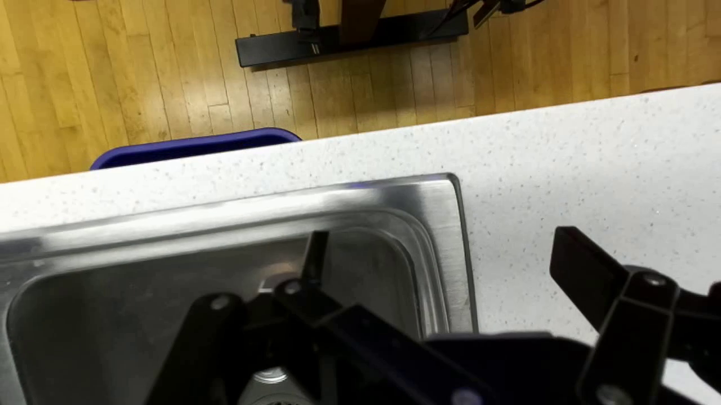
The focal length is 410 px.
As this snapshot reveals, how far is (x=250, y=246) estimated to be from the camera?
13.92 inches

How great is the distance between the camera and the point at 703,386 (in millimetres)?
407

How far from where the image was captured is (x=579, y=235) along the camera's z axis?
148 millimetres

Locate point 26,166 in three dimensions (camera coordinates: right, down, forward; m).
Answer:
(-0.902, -0.099, 1.106)

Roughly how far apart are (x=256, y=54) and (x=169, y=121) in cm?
30.0

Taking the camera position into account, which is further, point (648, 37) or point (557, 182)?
point (648, 37)

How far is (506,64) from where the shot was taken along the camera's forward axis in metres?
1.135

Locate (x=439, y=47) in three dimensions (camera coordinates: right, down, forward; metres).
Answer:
(0.205, -0.421, 1.113)

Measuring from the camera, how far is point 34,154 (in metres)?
1.099

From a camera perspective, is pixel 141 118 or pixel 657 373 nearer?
pixel 657 373

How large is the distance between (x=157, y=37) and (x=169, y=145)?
1.838 ft

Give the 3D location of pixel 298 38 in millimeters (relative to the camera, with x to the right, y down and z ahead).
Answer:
(-155, -395, 987)

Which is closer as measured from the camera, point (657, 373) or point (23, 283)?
point (657, 373)

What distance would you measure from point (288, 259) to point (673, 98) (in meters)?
0.362

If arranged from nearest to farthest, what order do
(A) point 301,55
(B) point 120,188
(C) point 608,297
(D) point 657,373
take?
(D) point 657,373 < (C) point 608,297 < (B) point 120,188 < (A) point 301,55

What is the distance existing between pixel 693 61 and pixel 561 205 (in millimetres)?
1178

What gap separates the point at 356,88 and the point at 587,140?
826 mm

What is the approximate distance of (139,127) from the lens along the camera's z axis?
1.088 meters

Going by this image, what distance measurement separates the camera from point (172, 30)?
1.047m

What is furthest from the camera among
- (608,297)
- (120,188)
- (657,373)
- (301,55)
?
(301,55)

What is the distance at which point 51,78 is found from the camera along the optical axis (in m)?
1.058

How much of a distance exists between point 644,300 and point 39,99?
1356 mm

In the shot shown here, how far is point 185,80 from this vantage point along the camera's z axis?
1072 millimetres
